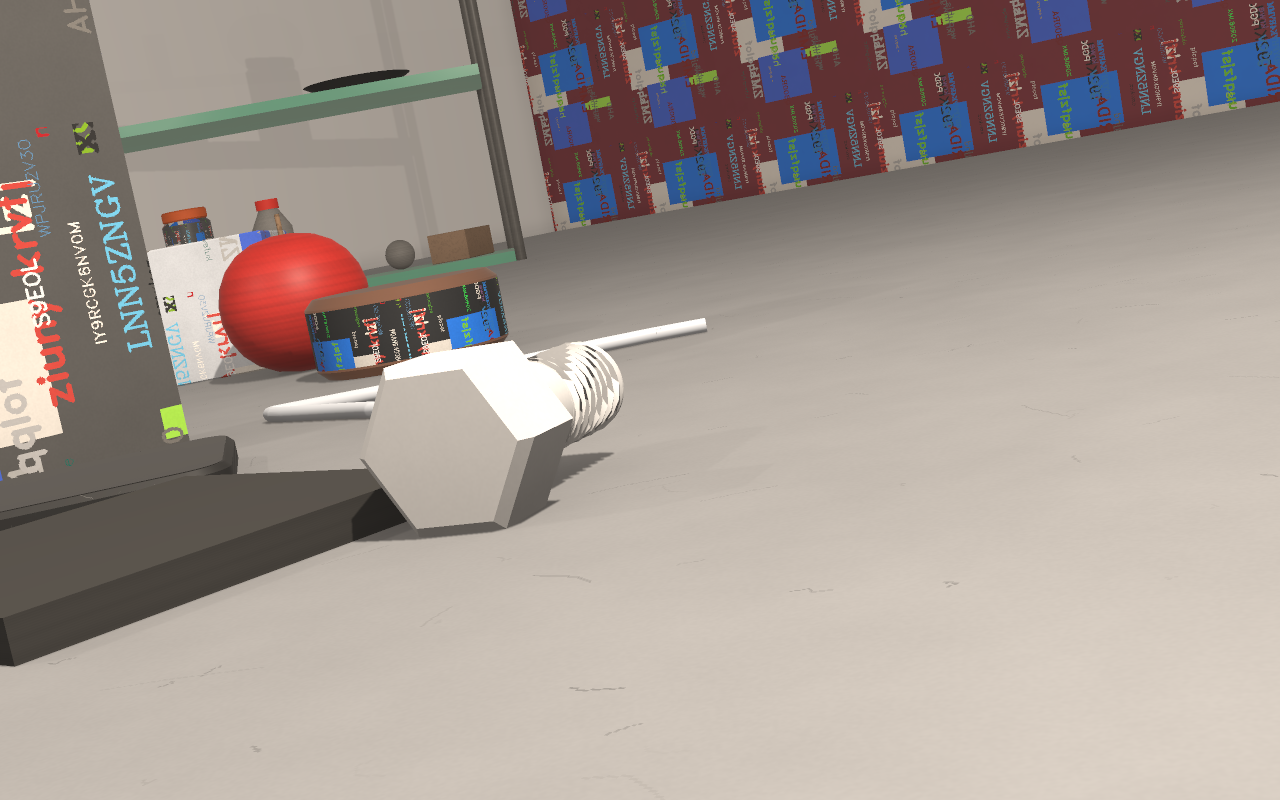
From the tile @ column 171, row 549 to the can @ column 404, row 322 it is 37.2 cm.
Of the tile @ column 171, row 549 and pixel column 1258, row 776, the more distant from the viewpoint is the tile @ column 171, row 549.
The bolt @ column 484, row 430 appears at a camera distance of 26.6 cm.
Measured from the camera, the farther of pixel column 1150, row 578 and pixel column 187, row 412 is pixel column 187, row 412.
From the lens, the can @ column 404, row 322 is about 63.4 cm away.
